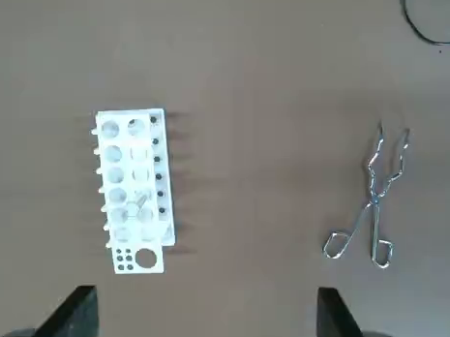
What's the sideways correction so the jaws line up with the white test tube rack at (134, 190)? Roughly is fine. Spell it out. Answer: thirteen centimetres to the left
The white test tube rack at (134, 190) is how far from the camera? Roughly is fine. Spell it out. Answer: fifty centimetres
